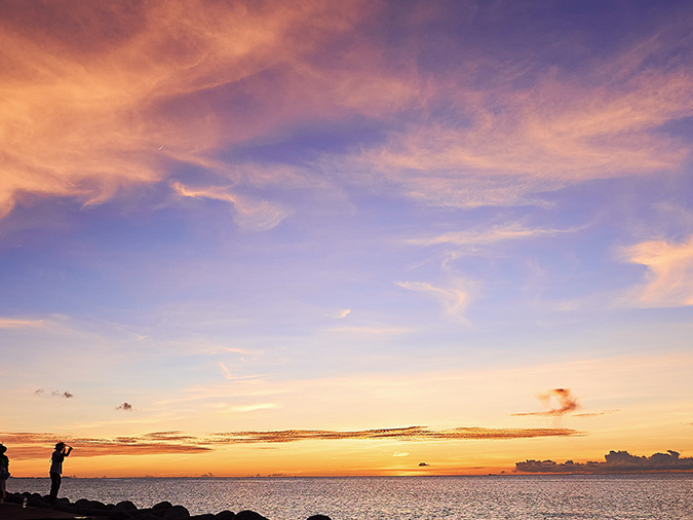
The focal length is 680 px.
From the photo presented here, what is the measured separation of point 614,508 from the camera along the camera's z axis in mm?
88149

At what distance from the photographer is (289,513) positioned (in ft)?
235

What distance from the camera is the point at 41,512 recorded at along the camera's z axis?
17.4 meters

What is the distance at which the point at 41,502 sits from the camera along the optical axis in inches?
1102
